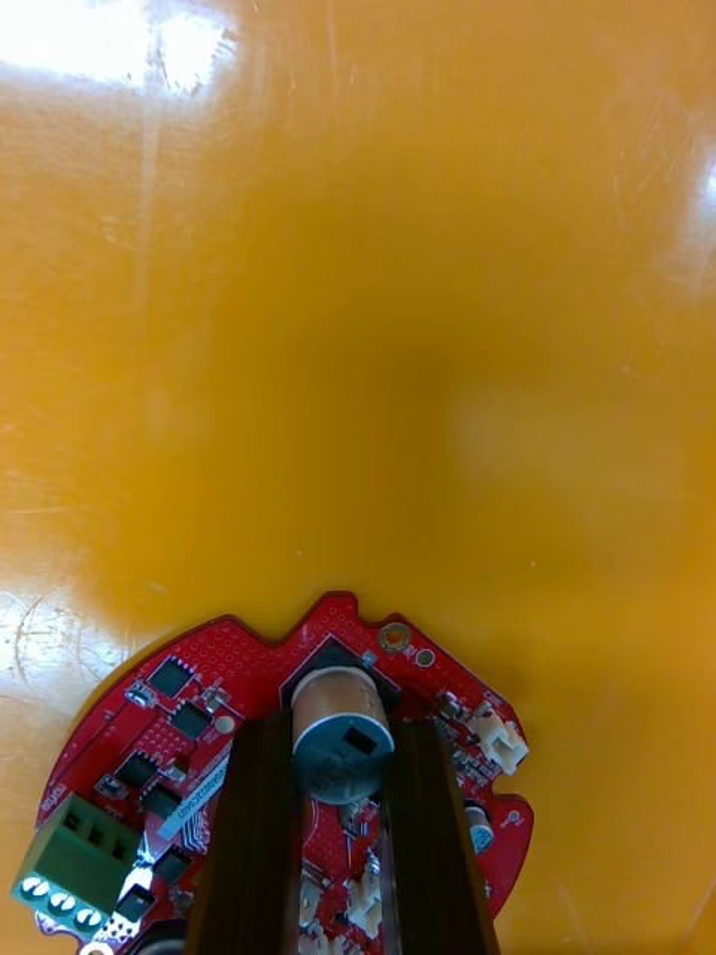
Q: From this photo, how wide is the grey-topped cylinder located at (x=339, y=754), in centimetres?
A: 1.5 cm
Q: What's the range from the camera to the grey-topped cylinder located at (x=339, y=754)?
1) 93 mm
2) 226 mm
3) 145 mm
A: 1) 93 mm
